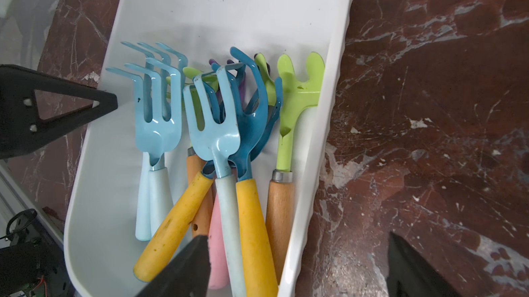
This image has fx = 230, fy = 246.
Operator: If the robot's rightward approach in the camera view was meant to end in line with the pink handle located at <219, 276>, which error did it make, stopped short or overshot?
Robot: overshot
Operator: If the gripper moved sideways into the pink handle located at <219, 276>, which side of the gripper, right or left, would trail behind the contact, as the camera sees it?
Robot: right
